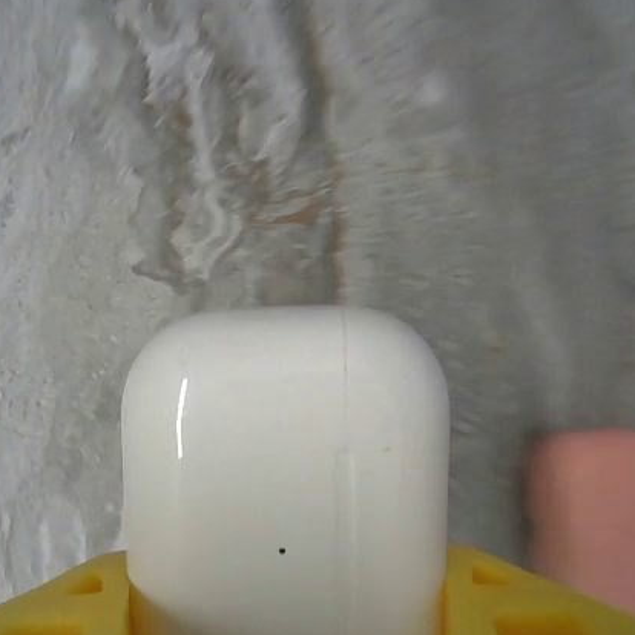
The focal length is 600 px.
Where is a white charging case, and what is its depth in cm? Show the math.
Location: (287, 428)
Endpoints: (125, 514), (445, 517)
Size in the image = √((445 - 125)² + (517 - 514)²) = 320 px
True size ≈ 4.1 cm
Depth = focal length · true size / size in the image = 600 · 4.1 / 320 = 7.7 cm
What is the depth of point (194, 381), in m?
0.07
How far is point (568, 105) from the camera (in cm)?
21.0
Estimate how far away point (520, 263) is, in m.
0.20
